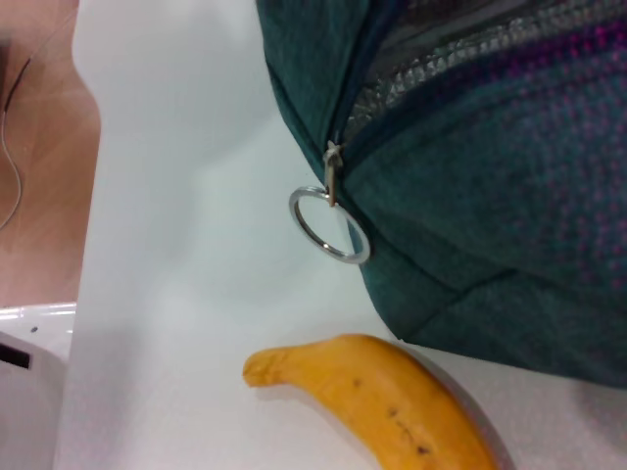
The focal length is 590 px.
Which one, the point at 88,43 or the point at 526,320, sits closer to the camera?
the point at 526,320

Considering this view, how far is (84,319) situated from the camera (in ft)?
0.92

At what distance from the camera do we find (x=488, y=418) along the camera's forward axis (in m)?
0.23

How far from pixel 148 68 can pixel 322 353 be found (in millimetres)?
202

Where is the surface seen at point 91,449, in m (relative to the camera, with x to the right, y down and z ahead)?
(-0.097, 0.091, 0.255)

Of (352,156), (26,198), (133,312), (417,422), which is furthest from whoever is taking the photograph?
(26,198)

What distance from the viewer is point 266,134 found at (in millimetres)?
309

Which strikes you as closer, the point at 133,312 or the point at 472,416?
the point at 472,416

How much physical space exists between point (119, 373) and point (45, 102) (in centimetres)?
139.2

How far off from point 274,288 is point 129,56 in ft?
0.55

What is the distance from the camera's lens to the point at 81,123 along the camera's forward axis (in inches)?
56.04

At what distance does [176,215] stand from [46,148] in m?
1.27

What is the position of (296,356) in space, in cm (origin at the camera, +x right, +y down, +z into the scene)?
(-0.9, 4.8, 23.7)

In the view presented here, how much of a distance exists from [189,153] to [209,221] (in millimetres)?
42

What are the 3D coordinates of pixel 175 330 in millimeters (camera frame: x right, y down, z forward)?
(-66, 43, 272)

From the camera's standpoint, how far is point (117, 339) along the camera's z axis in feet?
0.90

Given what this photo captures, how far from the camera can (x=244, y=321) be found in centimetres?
27.0

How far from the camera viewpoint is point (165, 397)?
0.853ft

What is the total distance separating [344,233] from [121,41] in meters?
0.18

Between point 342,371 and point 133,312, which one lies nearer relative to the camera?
point 342,371

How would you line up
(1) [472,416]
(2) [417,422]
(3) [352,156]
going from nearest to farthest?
(3) [352,156] < (2) [417,422] < (1) [472,416]

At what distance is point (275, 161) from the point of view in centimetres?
30.1

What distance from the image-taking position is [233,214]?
0.959 feet
